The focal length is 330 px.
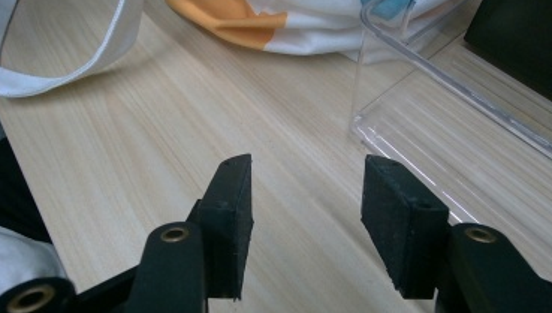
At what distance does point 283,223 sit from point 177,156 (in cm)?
7.6

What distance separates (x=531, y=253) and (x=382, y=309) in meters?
0.074

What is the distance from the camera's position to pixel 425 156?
17.4 cm

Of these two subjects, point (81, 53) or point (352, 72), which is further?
point (81, 53)

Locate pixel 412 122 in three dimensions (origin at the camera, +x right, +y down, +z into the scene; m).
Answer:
(0.078, -0.020, 0.184)

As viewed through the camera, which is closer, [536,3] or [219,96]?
[536,3]

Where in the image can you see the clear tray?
(413, 122)

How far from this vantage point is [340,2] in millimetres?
172

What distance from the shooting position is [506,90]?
0.186 metres

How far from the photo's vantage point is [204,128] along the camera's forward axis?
0.200m

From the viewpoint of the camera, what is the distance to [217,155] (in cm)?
19.0

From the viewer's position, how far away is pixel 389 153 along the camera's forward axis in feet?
0.581

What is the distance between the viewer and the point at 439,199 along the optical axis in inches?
2.90

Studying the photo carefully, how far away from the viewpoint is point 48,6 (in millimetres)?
276

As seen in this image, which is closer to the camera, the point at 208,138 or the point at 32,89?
the point at 208,138

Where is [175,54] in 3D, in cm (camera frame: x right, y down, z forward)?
(-7.1, -7.2, 23.2)

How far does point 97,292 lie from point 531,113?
0.217m

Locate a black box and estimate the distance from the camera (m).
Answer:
(548,32), 0.159 m

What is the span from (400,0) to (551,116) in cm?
10.5
